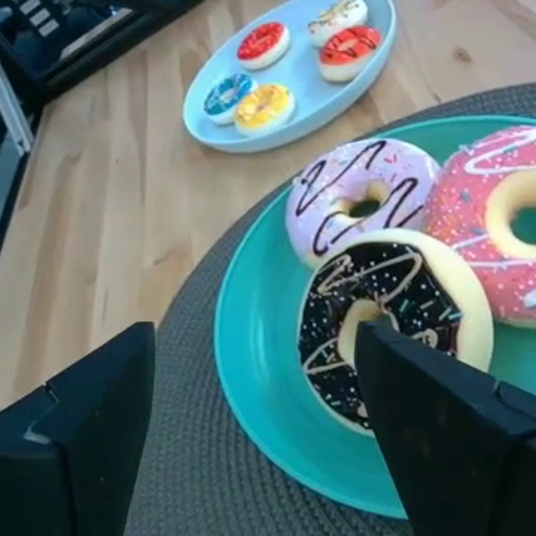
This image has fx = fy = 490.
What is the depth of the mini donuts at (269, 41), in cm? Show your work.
Real size ~ 4.8 cm
Edges: (242, 62), (286, 29)
Apparent size = sqrt((286 - 242)**2 + (62 - 29)**2) = 55 px
Distance from the camera = focal length * real size / apparent size = 490 * 4.8 / 55 = 42.8 cm
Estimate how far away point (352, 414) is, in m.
0.192
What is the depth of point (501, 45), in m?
0.306
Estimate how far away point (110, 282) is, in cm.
37.6
